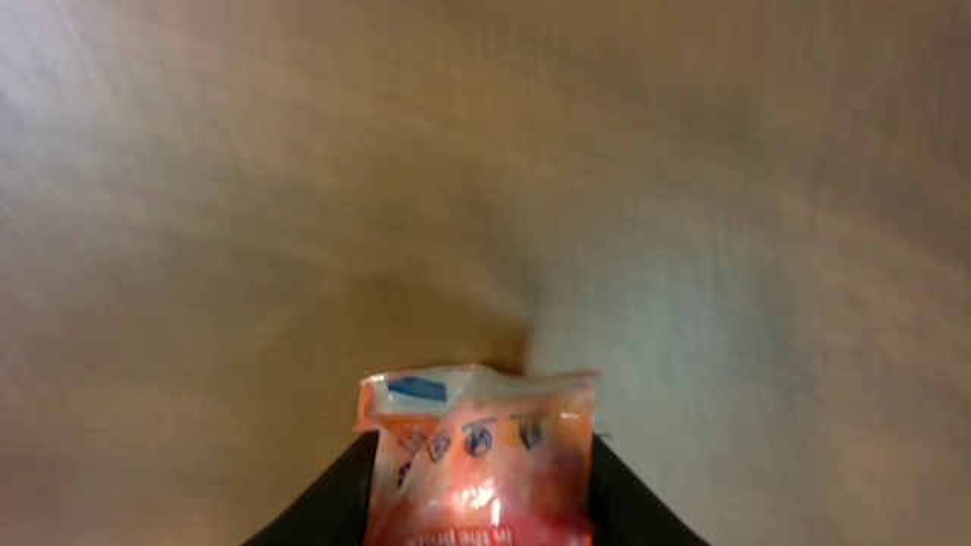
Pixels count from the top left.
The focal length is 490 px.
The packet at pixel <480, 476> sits 0.017 metres from the gripper's fingertips.
